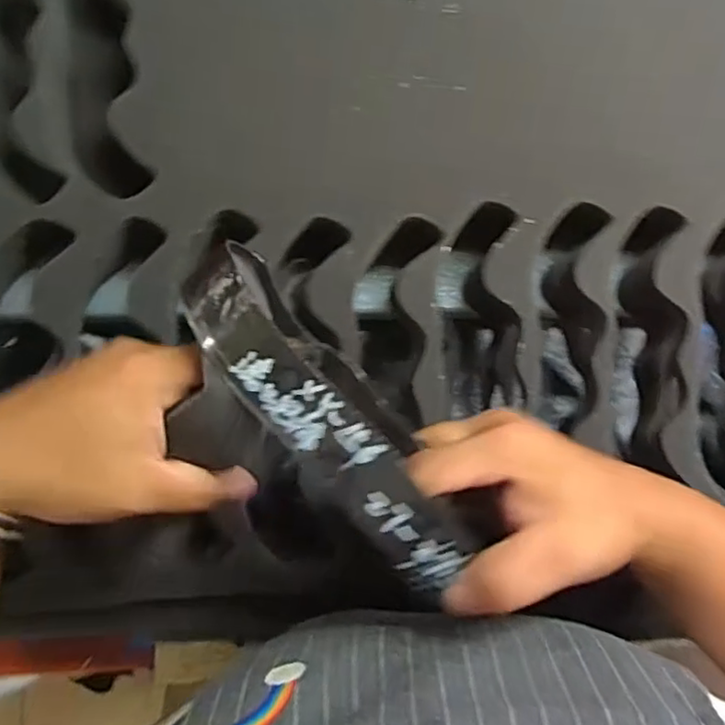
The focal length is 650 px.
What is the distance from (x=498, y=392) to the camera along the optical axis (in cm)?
47.3

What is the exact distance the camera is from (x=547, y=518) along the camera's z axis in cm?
26.8

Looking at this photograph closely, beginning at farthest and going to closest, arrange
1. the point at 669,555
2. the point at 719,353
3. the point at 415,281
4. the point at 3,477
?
the point at 719,353 > the point at 415,281 > the point at 669,555 > the point at 3,477

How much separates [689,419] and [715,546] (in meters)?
0.141

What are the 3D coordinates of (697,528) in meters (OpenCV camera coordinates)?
(0.152, 0.074, 0.294)

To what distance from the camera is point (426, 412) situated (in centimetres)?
40.6

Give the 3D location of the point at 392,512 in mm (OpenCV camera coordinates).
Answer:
(13, 62, 276)

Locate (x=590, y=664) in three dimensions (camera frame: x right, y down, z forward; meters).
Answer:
(0.091, 0.120, 0.264)

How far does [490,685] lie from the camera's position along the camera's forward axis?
0.251 metres

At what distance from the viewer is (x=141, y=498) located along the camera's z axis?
11.19 inches

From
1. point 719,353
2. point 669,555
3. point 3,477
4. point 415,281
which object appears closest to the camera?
point 3,477

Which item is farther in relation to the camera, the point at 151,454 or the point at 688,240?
the point at 688,240

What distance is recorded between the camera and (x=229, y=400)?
273 mm

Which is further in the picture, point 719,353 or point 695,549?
point 719,353

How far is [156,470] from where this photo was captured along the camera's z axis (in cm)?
28.6

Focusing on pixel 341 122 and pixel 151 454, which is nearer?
pixel 151 454

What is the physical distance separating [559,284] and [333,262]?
175mm

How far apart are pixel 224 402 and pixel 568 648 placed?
0.580ft

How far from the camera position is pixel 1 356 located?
49.5cm

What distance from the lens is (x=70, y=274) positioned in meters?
0.413

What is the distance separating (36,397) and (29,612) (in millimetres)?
183

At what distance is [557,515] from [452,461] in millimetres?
50

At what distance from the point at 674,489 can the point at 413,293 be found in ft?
0.642
